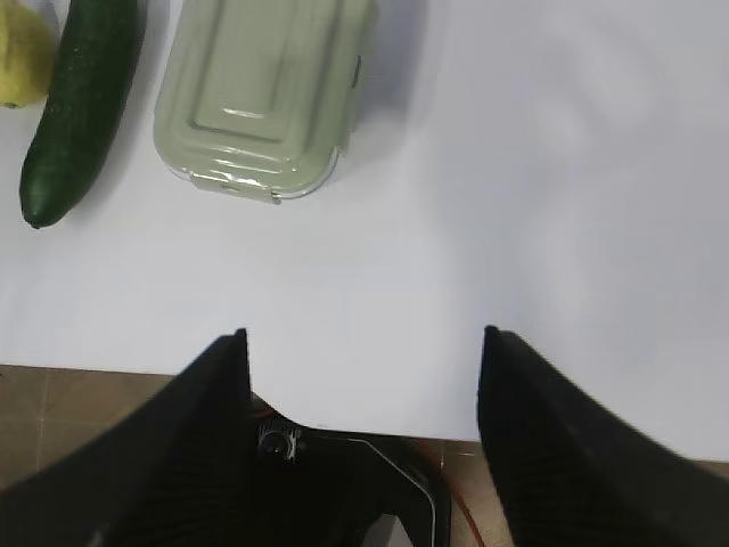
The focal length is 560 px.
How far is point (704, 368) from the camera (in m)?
0.294
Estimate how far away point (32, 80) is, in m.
0.352
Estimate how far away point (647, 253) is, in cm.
30.5
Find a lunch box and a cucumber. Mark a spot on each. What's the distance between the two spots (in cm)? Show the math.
Lunch box: at (268, 96), depth ≈ 28.6 cm
Cucumber: at (80, 108), depth ≈ 33.1 cm
Difference across the image ≈ 11.8 cm
Depth difference = 33.1 - 28.6 = 4.5 cm
Straight-line distance = √(difference across the image² + depth difference²) = √(11.8² + 4.5²) = 12.6 cm
